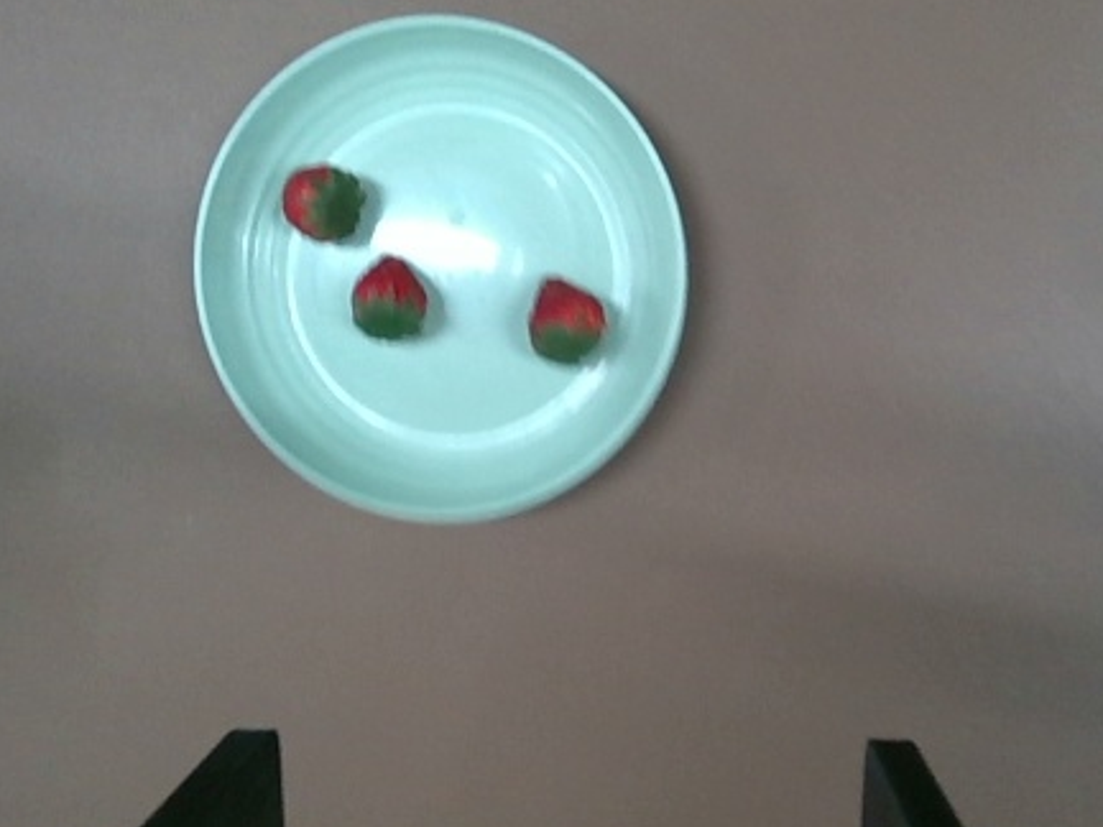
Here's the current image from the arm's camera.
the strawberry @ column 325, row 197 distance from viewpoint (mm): 388
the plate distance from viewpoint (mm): 408
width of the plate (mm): 198
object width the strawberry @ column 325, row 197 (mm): 31
